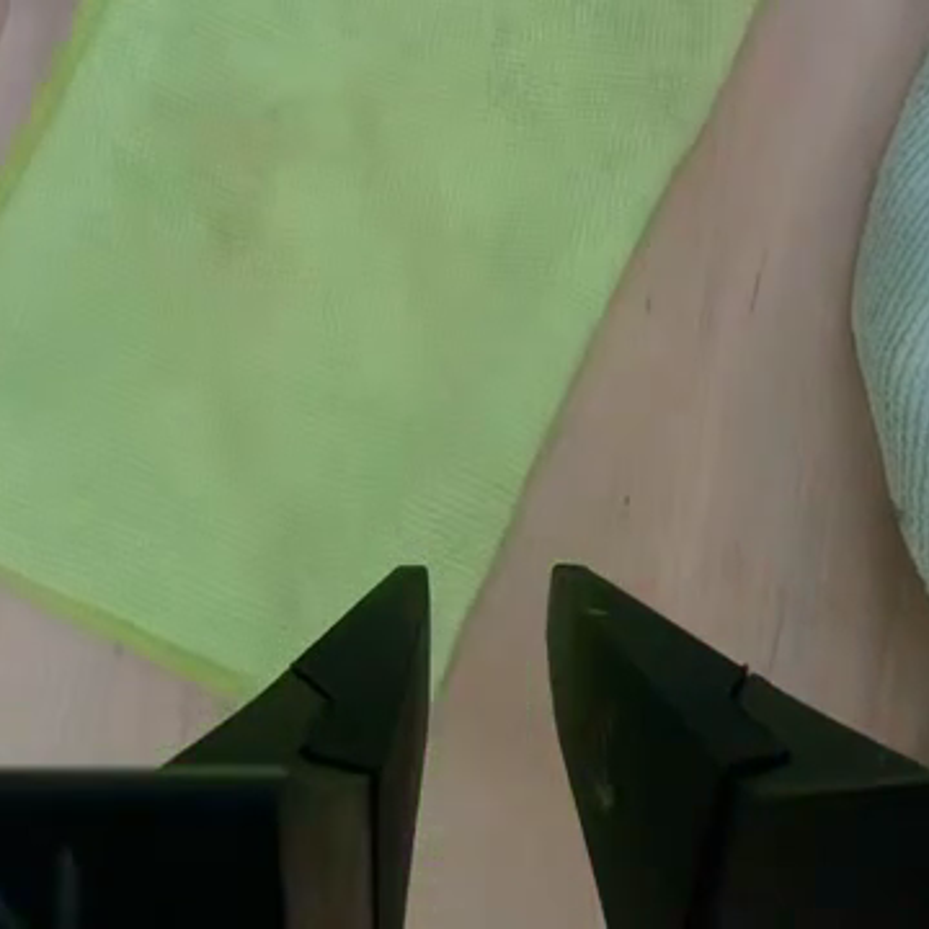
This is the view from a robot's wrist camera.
TCP correction for the lime green towel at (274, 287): Left by 4.3 cm, up by 2.9 cm.
forward fingertip travel left to the lime green towel: 10.6 cm.
